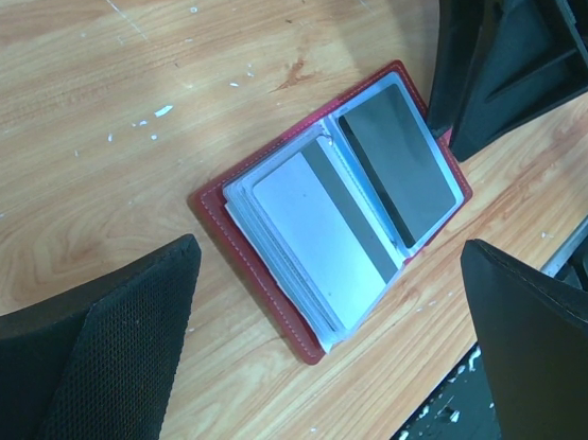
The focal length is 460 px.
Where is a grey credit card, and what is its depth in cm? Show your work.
Pixel: (379, 126)
Opposite edges: (368, 100), (436, 223)
Size in pixels = √((436 − 368)² + (223 − 100)²) = 141 px
Real size ≈ 8.4 cm
Distance from the camera = focal length × real size ÷ size in pixels = 460 × 8.4 ÷ 141 = 27.4 cm
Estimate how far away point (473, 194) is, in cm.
31.6
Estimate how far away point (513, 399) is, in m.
0.109
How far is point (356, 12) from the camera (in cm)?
27.8
